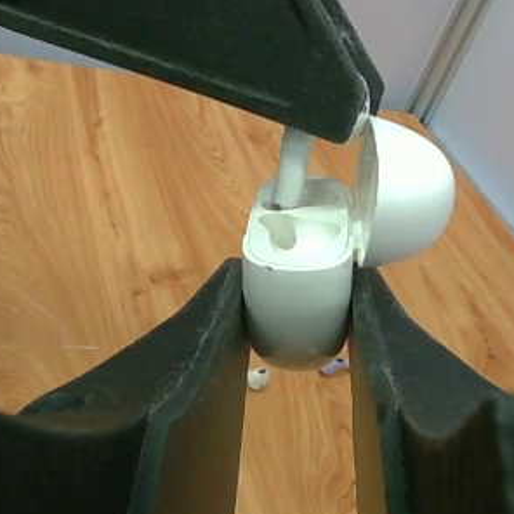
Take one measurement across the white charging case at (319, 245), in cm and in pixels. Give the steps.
Real span ~ 4.9 cm
Opposite edges: (249, 326), (419, 134)
Span in the image = sqrt((419 - 249)**2 + (326 - 134)**2) = 256 px
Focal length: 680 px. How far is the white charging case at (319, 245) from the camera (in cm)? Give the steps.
Distance = focal length * real span / span in the image = 680 * 4.9 / 256 = 13.0 cm
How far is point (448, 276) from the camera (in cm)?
66.3
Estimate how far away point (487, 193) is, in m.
0.869
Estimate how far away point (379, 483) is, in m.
0.068
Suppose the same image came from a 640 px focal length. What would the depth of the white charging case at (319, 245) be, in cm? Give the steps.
Distance = focal length * real span / span in the image = 640 * 4.9 / 256 = 12.2 cm
